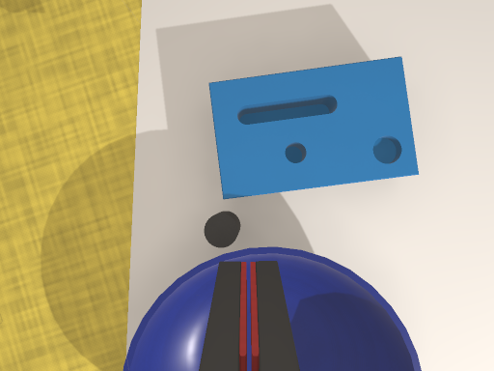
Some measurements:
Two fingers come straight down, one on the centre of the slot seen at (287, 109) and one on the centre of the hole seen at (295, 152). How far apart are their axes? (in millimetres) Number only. 22
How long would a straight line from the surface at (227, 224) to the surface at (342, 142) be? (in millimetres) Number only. 71
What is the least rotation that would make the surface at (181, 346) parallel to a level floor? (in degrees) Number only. 42
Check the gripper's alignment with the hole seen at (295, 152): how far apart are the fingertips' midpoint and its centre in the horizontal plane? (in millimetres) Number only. 51
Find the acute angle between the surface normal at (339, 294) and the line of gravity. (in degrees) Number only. 50
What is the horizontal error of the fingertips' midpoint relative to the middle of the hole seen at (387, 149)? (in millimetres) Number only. 82
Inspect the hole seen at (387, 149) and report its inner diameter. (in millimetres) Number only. 14
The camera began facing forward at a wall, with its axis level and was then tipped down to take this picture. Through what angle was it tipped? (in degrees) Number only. 88
